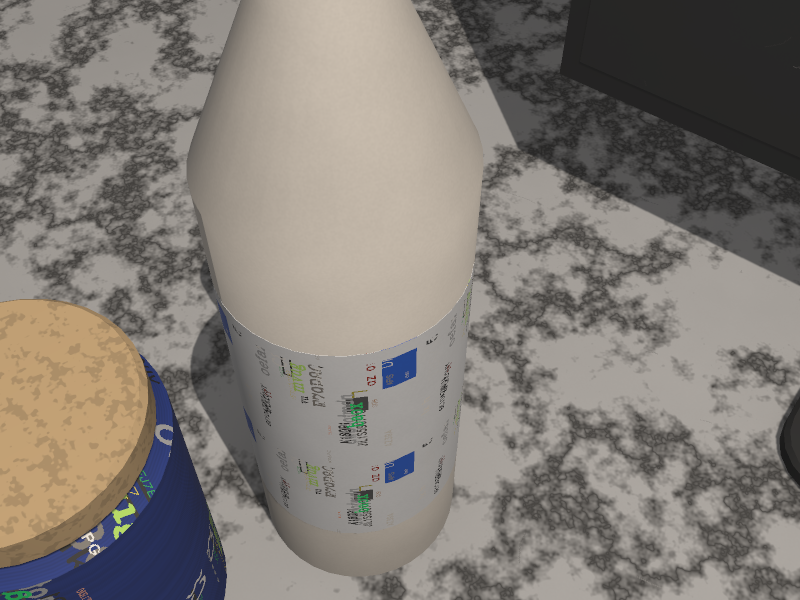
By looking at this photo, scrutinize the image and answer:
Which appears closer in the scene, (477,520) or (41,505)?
(41,505)

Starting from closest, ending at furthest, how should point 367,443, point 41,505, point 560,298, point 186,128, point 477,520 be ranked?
point 41,505, point 367,443, point 477,520, point 560,298, point 186,128

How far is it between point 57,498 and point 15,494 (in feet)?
0.04

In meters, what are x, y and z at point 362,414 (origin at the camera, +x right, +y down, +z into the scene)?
(-0.011, 0.033, 0.273)

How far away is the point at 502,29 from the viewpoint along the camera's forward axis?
0.58m

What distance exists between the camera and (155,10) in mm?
591

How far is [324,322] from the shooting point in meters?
0.24

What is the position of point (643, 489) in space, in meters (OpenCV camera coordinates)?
(0.100, 0.078, 0.390)

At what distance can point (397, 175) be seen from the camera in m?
0.21

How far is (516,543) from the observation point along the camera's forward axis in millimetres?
376

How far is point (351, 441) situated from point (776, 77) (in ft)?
0.72

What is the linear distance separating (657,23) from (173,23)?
0.32 meters

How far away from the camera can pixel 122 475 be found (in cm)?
25.1

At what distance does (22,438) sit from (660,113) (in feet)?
0.95

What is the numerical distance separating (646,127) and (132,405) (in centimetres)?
36.0

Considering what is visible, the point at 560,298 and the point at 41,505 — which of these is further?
the point at 560,298

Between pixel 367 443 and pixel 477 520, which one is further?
pixel 477 520

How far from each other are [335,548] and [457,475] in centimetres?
6.8

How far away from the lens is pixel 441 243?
0.757 feet

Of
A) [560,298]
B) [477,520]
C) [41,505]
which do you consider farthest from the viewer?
[560,298]

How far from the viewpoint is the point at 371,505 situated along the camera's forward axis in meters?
0.32

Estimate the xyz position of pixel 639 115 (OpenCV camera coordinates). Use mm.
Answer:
(134, -103, 531)

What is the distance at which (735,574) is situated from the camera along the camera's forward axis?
1.208 feet
